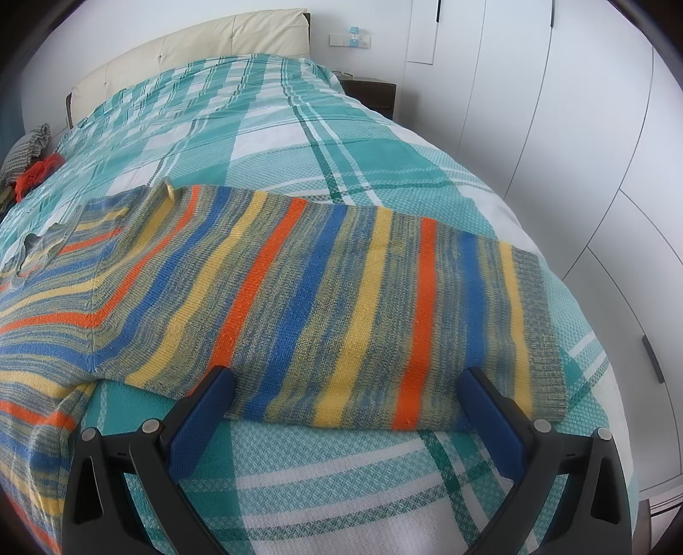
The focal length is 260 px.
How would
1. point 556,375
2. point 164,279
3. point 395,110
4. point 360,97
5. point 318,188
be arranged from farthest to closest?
point 395,110, point 360,97, point 318,188, point 164,279, point 556,375

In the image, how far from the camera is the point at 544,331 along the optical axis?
0.358ft

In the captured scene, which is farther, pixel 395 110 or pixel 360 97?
pixel 395 110

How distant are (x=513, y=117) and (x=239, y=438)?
3.487ft

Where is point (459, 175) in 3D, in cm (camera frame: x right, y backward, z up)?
(10.1, -19.7, 10.2)

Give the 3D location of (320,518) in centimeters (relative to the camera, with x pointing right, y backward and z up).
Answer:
(-0.8, -6.4, -7.6)

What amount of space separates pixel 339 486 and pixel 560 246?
35.70 inches

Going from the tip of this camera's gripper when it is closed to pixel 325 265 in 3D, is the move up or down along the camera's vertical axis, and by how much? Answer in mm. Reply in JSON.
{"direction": "up", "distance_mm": 49}

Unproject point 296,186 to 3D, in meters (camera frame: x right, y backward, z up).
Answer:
(-0.033, -0.172, 0.075)

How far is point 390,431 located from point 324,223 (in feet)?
0.36

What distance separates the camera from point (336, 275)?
0.12 metres

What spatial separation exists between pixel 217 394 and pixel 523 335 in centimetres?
13.5

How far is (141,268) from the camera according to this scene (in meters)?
0.12

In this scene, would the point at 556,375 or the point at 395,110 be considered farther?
the point at 395,110

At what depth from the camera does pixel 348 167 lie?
0.19 m

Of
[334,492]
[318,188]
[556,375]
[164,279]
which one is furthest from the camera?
[318,188]

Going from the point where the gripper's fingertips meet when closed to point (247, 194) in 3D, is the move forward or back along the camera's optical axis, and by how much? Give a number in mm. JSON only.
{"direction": "forward", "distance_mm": 27}

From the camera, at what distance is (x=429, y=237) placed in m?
0.14

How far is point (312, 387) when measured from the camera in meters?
0.09

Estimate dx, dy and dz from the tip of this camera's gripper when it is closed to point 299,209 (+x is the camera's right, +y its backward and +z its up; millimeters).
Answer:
(-28, -21, 86)

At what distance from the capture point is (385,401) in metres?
0.09

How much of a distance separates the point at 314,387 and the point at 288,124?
0.30 meters

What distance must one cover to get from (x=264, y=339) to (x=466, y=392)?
8.0cm

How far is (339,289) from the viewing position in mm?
115

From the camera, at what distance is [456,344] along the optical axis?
10.2 cm

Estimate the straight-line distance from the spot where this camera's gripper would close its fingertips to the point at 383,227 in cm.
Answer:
7.7

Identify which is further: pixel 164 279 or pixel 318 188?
pixel 318 188
